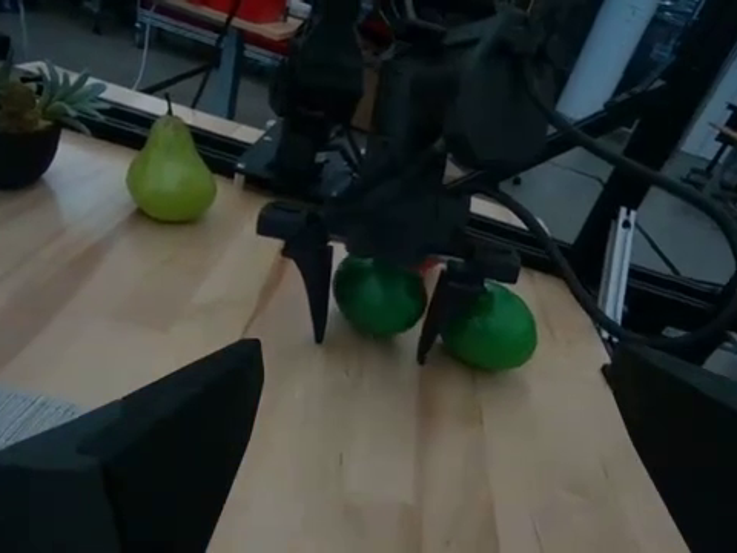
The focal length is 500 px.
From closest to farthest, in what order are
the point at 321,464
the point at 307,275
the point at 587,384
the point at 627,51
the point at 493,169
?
the point at 493,169 → the point at 321,464 → the point at 307,275 → the point at 587,384 → the point at 627,51

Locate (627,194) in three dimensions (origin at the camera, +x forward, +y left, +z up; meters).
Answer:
(0.539, -0.291, 0.092)

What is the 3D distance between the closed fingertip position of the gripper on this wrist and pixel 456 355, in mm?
301

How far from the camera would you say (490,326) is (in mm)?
377

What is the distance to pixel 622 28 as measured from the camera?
4303mm

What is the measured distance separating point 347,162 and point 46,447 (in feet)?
1.821

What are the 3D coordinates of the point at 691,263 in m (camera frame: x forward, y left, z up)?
(3.052, -2.081, 0.085)

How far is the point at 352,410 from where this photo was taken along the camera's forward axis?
334 mm

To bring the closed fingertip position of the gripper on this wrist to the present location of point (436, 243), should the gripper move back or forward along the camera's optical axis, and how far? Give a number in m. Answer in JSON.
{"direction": "forward", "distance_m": 0.196}

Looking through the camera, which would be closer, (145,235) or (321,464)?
(321,464)

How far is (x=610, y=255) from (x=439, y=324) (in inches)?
11.40

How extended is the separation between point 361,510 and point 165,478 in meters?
0.228

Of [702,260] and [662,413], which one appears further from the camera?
[702,260]

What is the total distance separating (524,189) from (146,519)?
3757 millimetres

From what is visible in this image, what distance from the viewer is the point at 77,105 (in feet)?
1.420

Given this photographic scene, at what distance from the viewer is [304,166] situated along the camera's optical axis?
562mm

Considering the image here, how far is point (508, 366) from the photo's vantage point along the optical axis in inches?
15.22

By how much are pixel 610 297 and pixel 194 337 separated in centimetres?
42.4

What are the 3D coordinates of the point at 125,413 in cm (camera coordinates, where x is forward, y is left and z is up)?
(7.2, 3.4, -1.9)

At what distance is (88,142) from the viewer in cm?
55.5

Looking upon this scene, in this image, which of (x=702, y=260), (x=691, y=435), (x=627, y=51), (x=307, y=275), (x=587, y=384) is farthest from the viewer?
(x=627, y=51)

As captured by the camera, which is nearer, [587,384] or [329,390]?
[329,390]

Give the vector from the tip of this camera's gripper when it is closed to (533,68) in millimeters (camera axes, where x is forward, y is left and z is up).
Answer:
(147, -69, 129)

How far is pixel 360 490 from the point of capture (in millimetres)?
285

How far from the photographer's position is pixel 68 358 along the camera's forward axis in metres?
0.310

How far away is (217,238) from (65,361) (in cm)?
18.3

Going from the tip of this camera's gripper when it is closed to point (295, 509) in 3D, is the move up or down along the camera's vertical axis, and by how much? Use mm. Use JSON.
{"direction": "down", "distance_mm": 104}
